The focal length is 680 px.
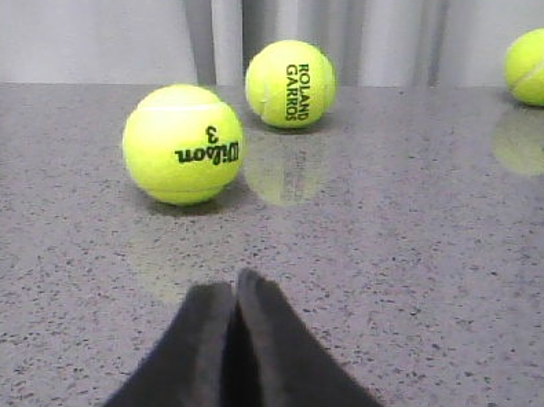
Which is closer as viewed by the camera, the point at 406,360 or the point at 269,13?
the point at 406,360

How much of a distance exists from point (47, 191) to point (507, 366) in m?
0.26

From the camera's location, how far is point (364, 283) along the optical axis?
307 millimetres

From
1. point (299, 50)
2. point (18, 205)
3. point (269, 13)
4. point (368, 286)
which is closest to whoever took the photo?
point (368, 286)

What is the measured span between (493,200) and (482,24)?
0.28m

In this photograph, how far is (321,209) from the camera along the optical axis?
1.241 ft

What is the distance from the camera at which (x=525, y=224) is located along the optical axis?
14.60 inches

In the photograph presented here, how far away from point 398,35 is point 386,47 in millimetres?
15

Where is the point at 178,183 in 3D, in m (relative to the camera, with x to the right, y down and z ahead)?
(-0.049, -0.010, 0.350)

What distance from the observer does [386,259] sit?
1.075ft

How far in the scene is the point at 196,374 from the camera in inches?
3.25

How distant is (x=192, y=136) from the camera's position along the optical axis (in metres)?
0.34

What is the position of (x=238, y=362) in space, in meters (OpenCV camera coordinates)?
(-0.005, 0.025, 0.110)

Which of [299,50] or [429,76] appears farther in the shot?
[429,76]

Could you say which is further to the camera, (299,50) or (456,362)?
(299,50)

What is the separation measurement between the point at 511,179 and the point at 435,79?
0.25 metres

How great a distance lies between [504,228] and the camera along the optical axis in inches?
14.35

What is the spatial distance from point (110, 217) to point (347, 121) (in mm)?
238

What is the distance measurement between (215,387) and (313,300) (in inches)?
8.19

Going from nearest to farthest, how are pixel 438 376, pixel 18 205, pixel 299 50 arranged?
1. pixel 438 376
2. pixel 18 205
3. pixel 299 50

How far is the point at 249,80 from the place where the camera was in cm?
48.9

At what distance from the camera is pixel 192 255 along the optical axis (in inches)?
12.80

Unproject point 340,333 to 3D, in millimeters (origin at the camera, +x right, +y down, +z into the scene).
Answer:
(27, 51, 270)
